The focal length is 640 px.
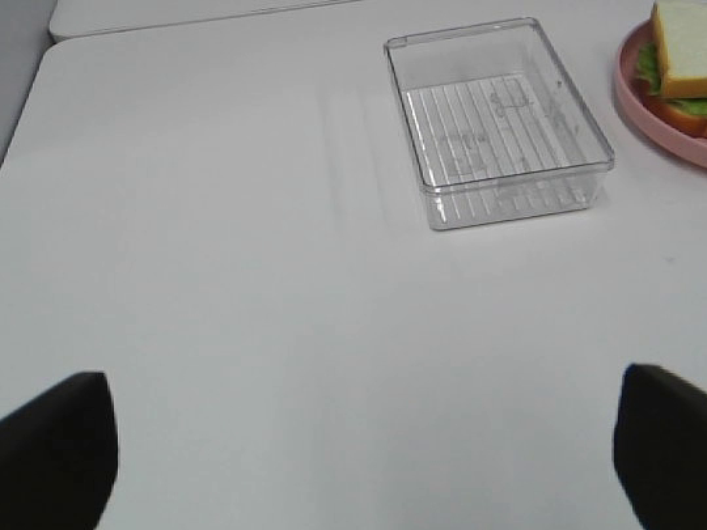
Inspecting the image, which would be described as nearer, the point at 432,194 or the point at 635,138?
the point at 432,194

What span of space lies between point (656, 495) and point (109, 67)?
25.73 inches

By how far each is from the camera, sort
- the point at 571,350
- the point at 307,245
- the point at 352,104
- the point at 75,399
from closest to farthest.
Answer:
1. the point at 75,399
2. the point at 571,350
3. the point at 307,245
4. the point at 352,104

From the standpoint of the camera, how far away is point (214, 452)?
15.00 inches

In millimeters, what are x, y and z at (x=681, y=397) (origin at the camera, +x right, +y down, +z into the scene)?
(52, 21, 102)

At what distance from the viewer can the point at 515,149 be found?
519mm

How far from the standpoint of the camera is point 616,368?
39.1 cm

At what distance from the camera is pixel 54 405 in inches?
4.04

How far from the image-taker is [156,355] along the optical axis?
1.400 feet

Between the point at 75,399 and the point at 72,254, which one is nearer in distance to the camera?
the point at 75,399

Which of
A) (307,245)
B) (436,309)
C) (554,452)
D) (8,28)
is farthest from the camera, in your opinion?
(8,28)

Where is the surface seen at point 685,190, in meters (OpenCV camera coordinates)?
(0.245, -0.055, 0.476)

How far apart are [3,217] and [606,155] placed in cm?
46.0

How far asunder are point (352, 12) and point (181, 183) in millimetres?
282

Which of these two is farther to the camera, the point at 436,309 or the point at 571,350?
the point at 436,309

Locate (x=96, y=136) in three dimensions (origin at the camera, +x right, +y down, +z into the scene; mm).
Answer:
(-228, -114, 576)

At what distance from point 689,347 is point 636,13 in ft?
1.250

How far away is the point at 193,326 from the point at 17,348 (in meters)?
0.116

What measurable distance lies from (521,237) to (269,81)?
0.953 ft

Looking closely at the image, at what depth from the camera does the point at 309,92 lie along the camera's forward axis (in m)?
0.591

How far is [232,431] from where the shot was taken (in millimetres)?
388

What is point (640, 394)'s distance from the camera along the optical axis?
0.111 metres

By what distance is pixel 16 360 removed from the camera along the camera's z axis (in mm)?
434
